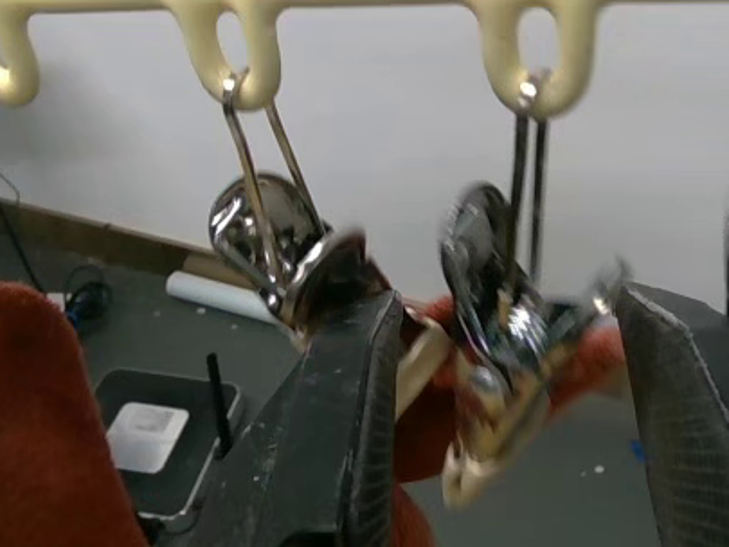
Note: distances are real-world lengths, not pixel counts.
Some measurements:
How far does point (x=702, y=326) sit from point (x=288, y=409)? 4.7 centimeters
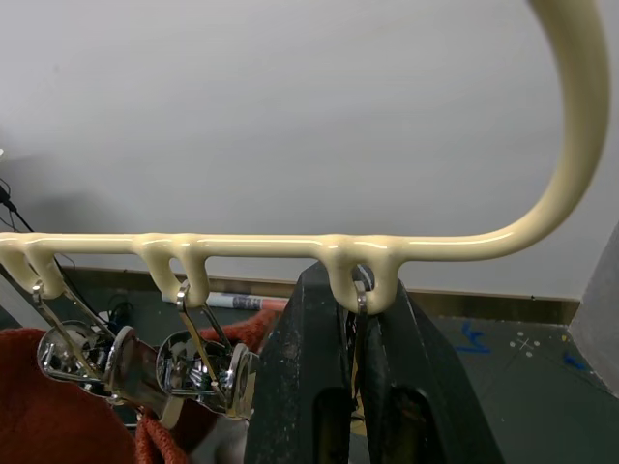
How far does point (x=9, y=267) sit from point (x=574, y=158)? 12.5 centimeters
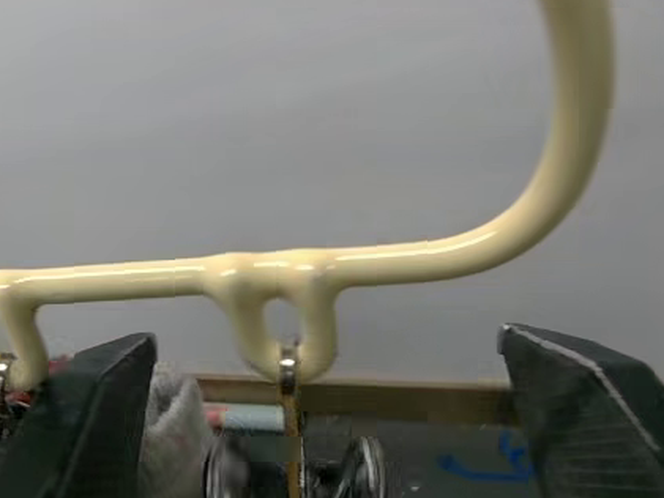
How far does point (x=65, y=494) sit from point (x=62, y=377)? 2.1 centimeters
